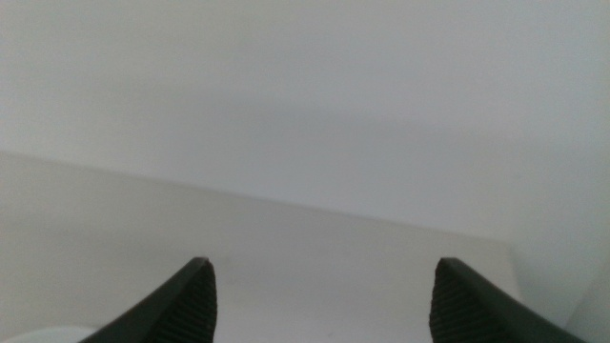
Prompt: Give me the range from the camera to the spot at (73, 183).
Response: 66.4 cm

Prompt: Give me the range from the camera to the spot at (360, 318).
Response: 49.6 cm

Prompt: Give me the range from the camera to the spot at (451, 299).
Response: 10.6 cm

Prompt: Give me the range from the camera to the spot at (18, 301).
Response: 48.6 cm

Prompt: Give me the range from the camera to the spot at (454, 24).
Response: 51.4 cm

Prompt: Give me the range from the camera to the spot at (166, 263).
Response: 54.5 cm

